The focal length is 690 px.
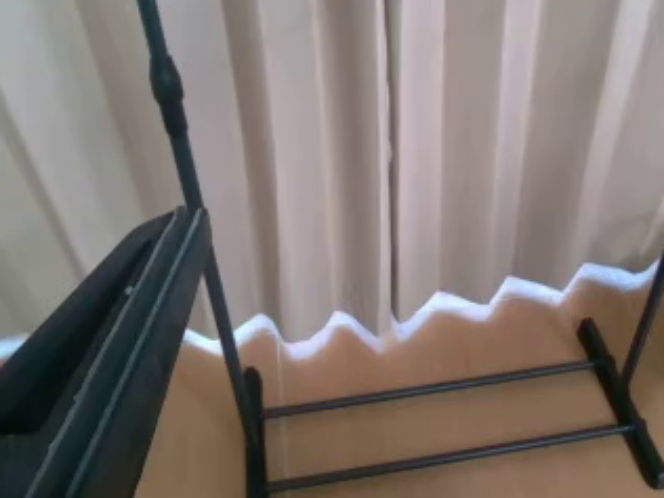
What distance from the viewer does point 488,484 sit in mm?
1293

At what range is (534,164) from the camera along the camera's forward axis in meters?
1.378

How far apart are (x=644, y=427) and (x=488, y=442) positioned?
309 millimetres

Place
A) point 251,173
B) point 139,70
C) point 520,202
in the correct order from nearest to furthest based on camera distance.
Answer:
point 139,70, point 251,173, point 520,202

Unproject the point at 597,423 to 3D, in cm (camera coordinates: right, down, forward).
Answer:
(54.3, 35.6, 136.3)

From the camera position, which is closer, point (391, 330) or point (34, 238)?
point (34, 238)

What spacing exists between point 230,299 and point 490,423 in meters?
0.603

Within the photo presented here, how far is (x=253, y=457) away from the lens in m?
1.336

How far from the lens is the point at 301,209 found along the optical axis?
132.6 centimetres

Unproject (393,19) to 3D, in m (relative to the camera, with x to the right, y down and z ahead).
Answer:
(0.096, -0.352, 1.057)

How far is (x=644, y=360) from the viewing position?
1471mm

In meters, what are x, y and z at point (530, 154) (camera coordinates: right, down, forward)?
(0.401, -0.192, 1.362)

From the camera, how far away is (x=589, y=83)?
1.209 meters

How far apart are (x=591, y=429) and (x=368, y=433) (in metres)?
0.448

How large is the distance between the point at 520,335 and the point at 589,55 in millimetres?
655

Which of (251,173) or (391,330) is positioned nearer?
(251,173)

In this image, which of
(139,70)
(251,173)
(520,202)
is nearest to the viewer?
(139,70)

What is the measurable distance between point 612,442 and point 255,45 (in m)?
1.005

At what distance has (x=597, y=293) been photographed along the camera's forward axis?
1622 millimetres

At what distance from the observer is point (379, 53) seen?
42.82 inches

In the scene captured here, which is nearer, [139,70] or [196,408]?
[139,70]

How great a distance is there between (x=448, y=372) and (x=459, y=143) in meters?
0.509

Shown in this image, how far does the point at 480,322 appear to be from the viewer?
1.586 m
